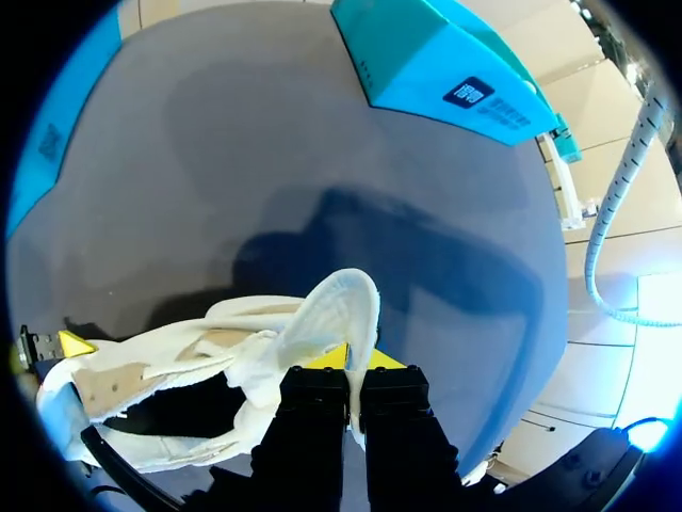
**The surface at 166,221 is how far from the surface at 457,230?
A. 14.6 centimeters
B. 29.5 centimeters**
B

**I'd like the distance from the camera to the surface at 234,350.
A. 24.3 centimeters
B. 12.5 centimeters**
B

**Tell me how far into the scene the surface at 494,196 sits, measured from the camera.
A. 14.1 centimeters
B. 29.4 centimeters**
B

